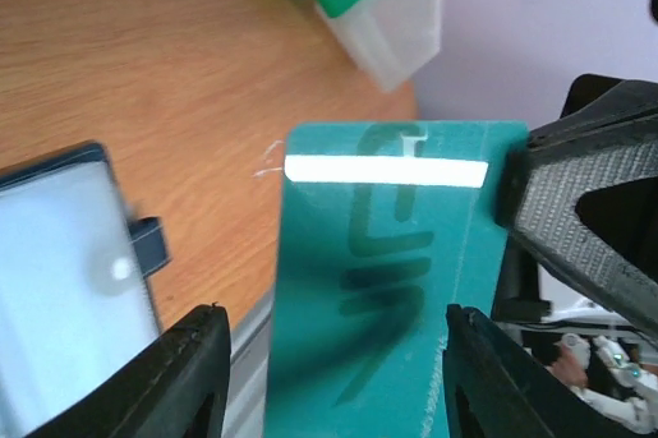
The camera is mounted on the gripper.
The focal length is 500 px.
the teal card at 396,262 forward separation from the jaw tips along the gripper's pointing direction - 1.1 cm.
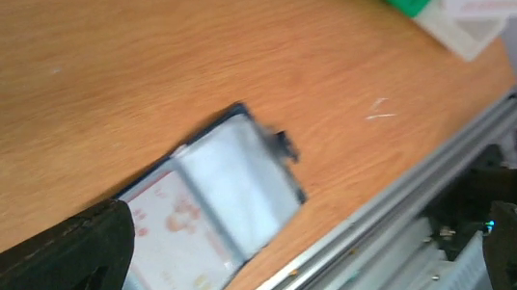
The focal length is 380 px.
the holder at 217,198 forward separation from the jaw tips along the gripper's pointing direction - 13.9 cm.
